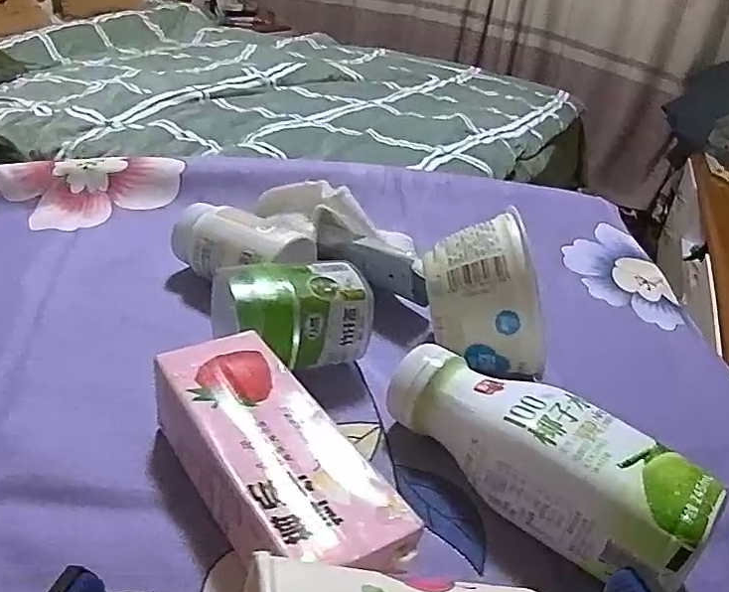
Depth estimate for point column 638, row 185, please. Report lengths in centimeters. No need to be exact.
The camera sees point column 638, row 185 at a depth of 290cm.
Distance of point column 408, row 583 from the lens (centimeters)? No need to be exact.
The distance from the camera to point column 408, row 583 is 15cm.
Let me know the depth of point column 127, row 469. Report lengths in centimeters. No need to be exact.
The camera sees point column 127, row 469 at a depth of 24cm.
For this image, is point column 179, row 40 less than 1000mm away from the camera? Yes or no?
No
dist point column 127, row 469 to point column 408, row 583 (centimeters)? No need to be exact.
The distance from point column 127, row 469 to point column 408, row 583 is 14cm.
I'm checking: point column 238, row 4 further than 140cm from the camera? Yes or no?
Yes
